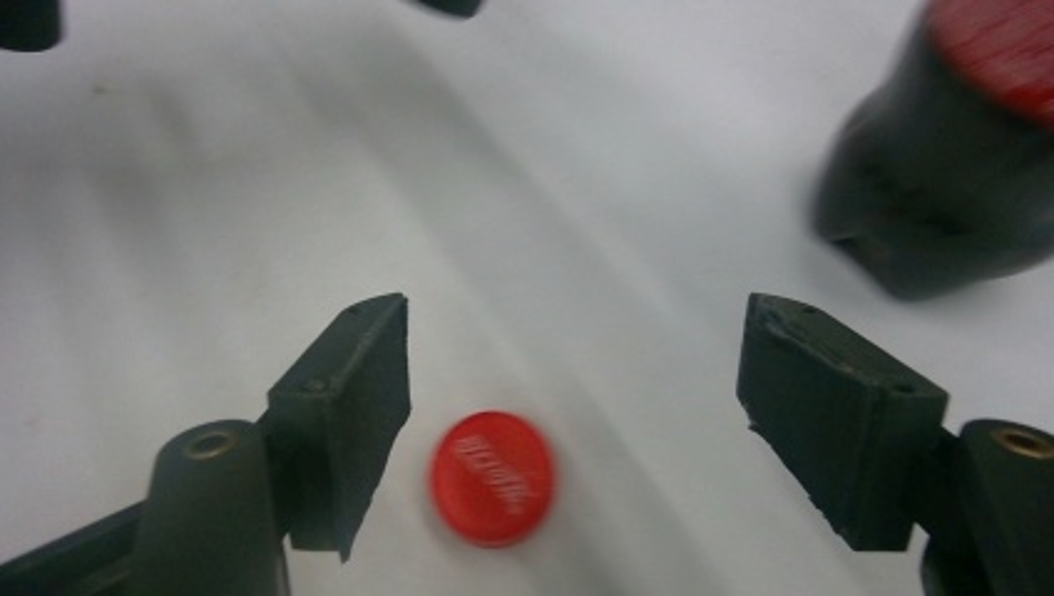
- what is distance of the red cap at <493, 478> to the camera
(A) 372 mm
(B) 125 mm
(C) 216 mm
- (B) 125 mm
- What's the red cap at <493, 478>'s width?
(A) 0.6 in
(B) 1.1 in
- (B) 1.1 in
